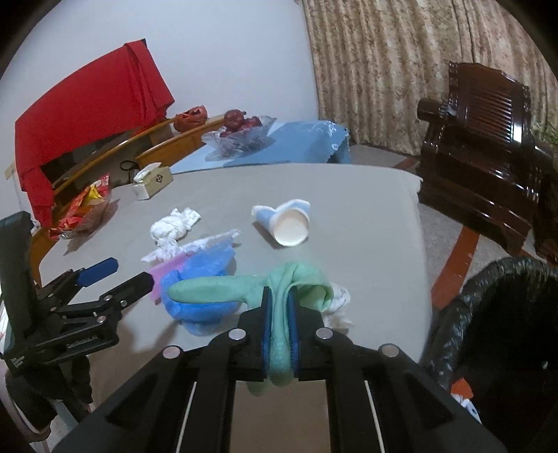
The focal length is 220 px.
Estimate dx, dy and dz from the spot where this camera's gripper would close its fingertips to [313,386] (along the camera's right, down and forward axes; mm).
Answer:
(26, 86, 15)

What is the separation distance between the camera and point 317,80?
1968mm

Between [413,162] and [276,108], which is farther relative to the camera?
[276,108]

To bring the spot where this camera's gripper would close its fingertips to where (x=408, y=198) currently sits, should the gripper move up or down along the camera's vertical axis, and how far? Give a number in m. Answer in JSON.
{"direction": "up", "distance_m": 0.105}

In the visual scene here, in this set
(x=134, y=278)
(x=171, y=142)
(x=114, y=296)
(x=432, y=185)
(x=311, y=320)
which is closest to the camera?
(x=311, y=320)

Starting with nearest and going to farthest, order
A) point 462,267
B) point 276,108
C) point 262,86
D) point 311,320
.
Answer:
1. point 311,320
2. point 462,267
3. point 262,86
4. point 276,108

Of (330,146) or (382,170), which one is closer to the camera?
(382,170)

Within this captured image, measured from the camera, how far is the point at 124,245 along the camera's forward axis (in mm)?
379

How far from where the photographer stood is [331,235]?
0.28 m

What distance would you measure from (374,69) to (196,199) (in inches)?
82.29

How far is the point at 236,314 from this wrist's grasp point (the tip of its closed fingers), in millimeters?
108

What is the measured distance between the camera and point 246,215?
1.184 ft

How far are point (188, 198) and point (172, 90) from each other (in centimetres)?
143.2

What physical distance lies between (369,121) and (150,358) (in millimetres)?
2363

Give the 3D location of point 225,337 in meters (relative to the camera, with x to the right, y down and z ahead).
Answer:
(-0.021, 0.039, 0.076)

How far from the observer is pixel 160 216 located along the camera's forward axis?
43.7cm

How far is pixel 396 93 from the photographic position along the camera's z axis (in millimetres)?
1422

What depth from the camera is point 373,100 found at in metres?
1.64

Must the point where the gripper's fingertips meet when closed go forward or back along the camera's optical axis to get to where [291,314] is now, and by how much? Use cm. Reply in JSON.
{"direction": "back", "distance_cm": 3.6}

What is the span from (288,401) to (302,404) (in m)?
0.01

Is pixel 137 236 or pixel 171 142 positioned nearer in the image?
pixel 137 236

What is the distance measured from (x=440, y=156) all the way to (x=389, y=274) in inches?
41.88

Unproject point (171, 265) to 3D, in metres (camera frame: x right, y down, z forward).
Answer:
(-0.135, 0.034, 0.244)

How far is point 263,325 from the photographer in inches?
3.38

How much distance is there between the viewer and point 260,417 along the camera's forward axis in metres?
0.13

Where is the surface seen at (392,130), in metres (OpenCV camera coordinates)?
(1.105, -1.047, 1.697)

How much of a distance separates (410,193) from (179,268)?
0.39 metres
